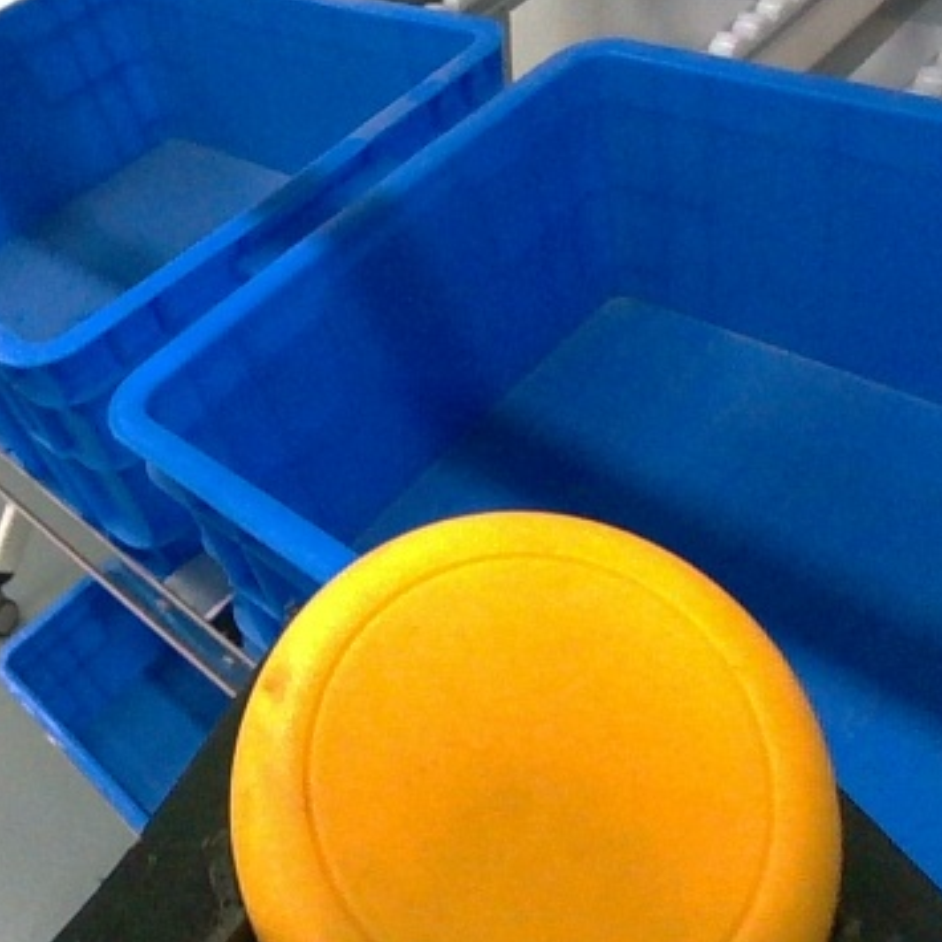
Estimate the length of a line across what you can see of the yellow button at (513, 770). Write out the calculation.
Actual size ≈ 3.8 cm
Edges: (232, 770), (831, 770)
Apparent size = 831 - 232 = 599 px
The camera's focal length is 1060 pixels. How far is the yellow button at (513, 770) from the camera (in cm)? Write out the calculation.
Distance = focal length · actual size / apparent size = 1060 · 3.8 / 599 = 6.7 cm
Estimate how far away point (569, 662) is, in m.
0.069
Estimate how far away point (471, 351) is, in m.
0.558
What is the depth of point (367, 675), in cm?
6.9
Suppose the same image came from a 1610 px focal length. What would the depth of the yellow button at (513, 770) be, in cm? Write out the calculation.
Distance = focal length · actual size / apparent size = 1610 · 3.8 / 599 = 10.2 cm
